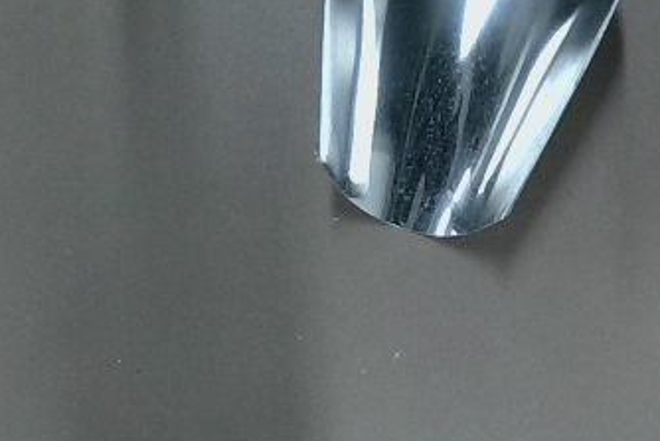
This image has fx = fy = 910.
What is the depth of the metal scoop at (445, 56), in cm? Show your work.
Physical span ≈ 8.8 cm
Opposite edges: (323, 51), (587, 62)
Apparent span = √((587 − 323)² + (62 − 51)²) = 264 px
Distance = focal length × physical span / apparent span = 910 × 8.8 / 264 = 30.3 cm
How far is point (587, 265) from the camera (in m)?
0.330
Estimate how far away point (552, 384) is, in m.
0.333
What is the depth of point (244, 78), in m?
0.327
